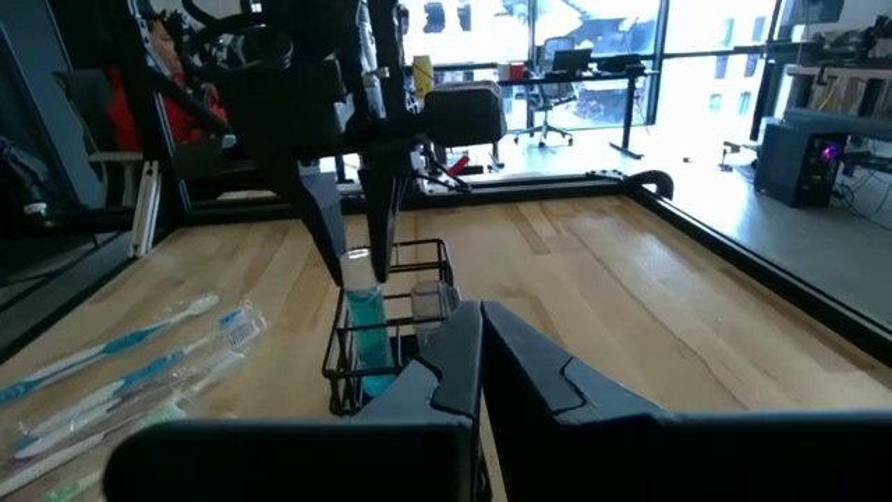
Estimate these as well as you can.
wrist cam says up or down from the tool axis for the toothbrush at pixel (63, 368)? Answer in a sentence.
In my own camera frame, to point at the toothbrush at pixel (63, 368) I have to go down.
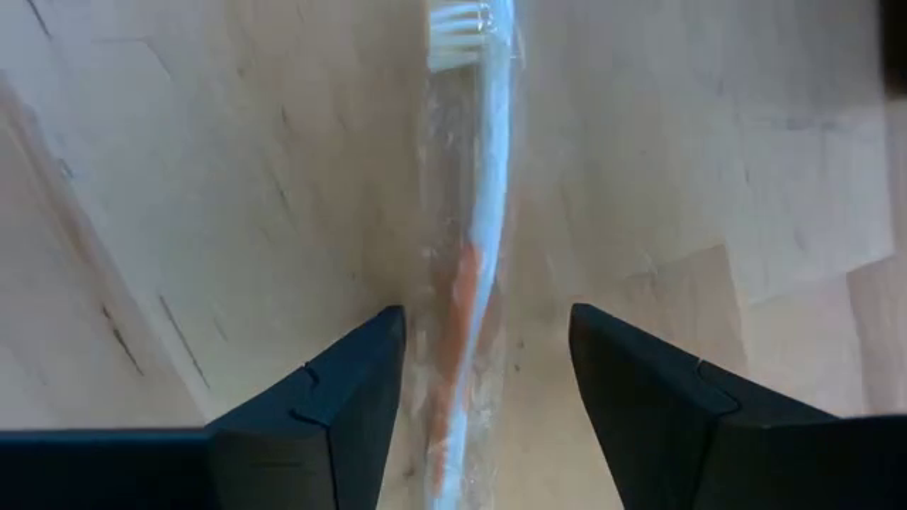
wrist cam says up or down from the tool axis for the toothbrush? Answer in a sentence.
In my own camera frame, to point at the toothbrush I have to go up.
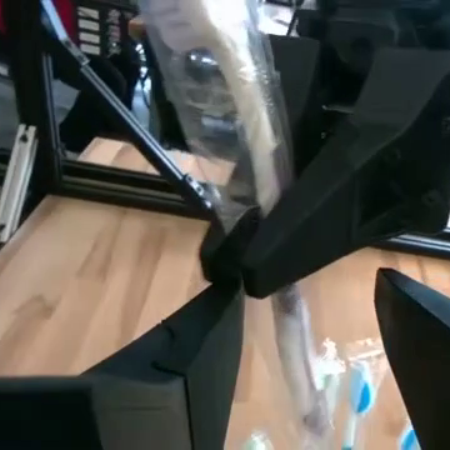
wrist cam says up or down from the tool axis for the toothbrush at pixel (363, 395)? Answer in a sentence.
In my own camera frame, to point at the toothbrush at pixel (363, 395) I have to go down.
